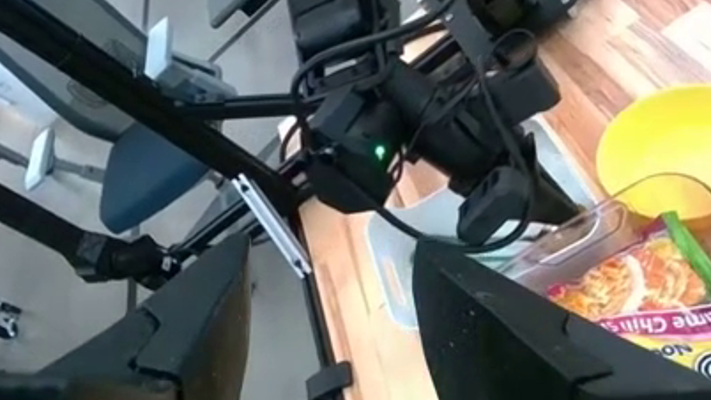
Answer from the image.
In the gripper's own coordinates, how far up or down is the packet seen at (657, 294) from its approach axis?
Down: 15.4cm.
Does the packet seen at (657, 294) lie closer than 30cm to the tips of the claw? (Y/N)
N.
